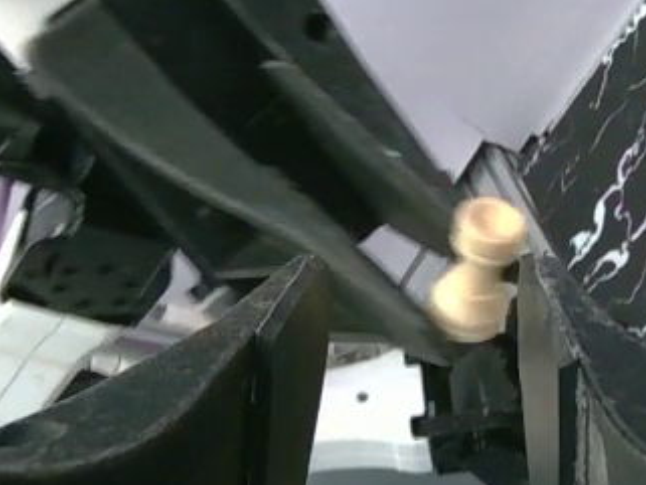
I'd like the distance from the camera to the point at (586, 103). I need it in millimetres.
707
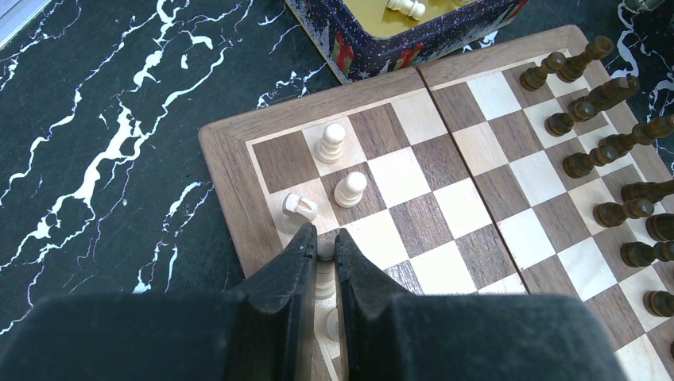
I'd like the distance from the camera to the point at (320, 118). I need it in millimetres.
205
